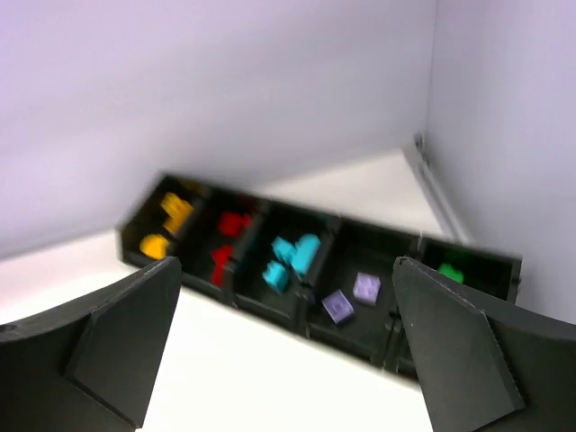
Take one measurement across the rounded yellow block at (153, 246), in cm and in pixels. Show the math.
Real size ≈ 4.4 cm
Edges: (150, 256), (158, 234)
Size in the image = √((158 - 150)² + (256 - 234)²) = 23 px
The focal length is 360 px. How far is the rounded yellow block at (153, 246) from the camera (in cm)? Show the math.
Distance from the camera = focal length × real size / size in the image = 360 × 4.4 / 23 = 68.9 cm
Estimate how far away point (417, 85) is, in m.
0.608
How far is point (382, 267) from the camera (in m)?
0.534
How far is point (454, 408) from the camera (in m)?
0.094
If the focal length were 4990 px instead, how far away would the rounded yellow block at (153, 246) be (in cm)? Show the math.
Distance from the camera = focal length × real size / size in the image = 4990 × 4.4 / 23 = 954.6 cm
